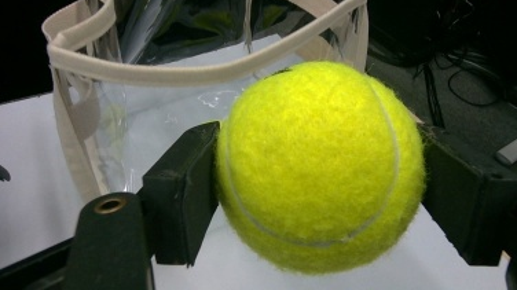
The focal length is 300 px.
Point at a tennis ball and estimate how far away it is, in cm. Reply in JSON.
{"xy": [321, 169], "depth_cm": 5.8}
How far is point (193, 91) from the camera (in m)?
0.432
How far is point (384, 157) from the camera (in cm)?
6.1
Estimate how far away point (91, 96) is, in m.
0.170
